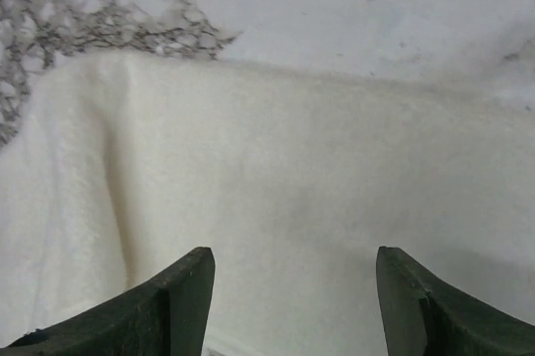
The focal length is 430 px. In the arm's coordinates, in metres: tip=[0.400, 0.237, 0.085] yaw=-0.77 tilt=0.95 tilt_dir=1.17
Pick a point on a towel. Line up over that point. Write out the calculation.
Towel: at (292, 169)
Going straight down, the gripper lands at: (360, 237)
Gap right in the image ≈ -0.036 m
Gap up in the image ≈ 0.034 m
Image right, in the arm's axes = (cos(yaw), sin(yaw)) = (cos(-0.77), sin(-0.77)) = (0.718, -0.696)
Image up, in the arm's axes = (-sin(yaw), cos(yaw)) = (0.696, 0.718)
Move = gap right × image right + gap up × image up = -0.036 × (0.718, -0.696) + 0.034 × (0.696, 0.718) = (-0.002, 0.049) m
Goal = tip + move = (0.400, 0.237) + (-0.002, 0.049) = (0.398, 0.286) m
Length of the move = √((-0.002)² + 0.049²) = 0.049 m
Lined up already (within 0.02 m)? 0.049 ≥ 0.02, so no
